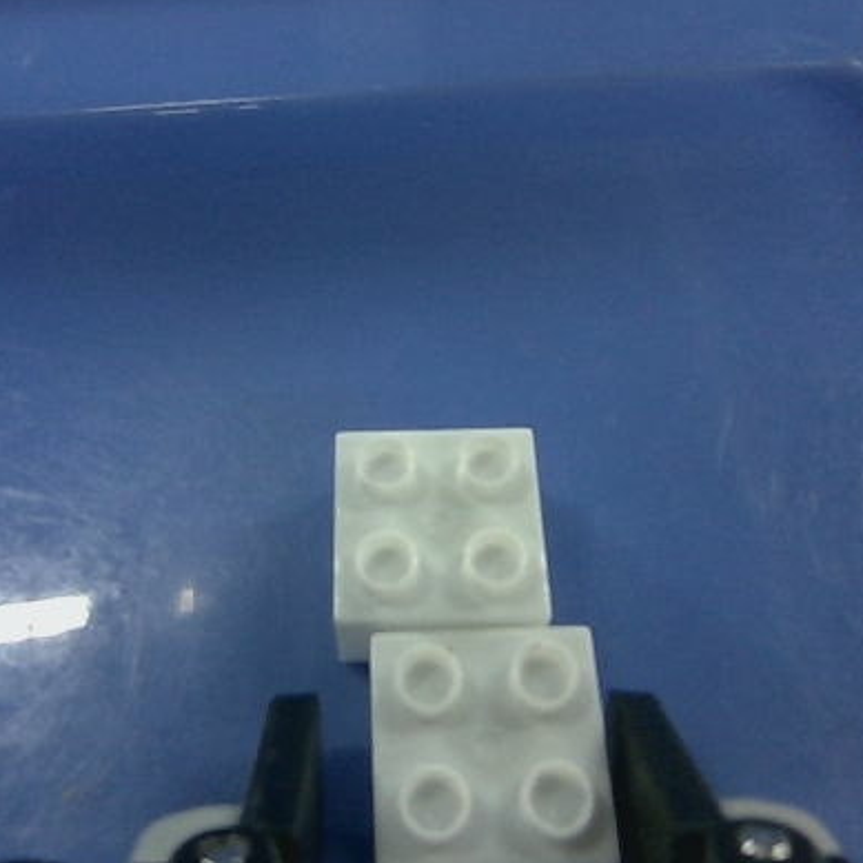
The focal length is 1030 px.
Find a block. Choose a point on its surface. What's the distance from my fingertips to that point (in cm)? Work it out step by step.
Where the fingertips would meet: at (462, 755), depth ≈ 16.0 cm
Block: at (493, 793), depth ≈ 13.3 cm
Ahead = object depth - fingertip depth = 13.3 - 16.0 = -2.7 cm
Right of the fingertips ≈ 0.2 cm
Down from the fingertips ≈ -0.5 cm
Straight-line distance = √(ahead² + right² + down²) = √((-2.7)² + 0.2² + (-0.5)²) = 2.8 cm
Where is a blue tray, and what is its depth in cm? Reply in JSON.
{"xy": [704, 189], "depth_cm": 21.8}
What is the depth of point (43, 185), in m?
0.223
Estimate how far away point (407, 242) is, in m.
0.212
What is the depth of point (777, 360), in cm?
19.6
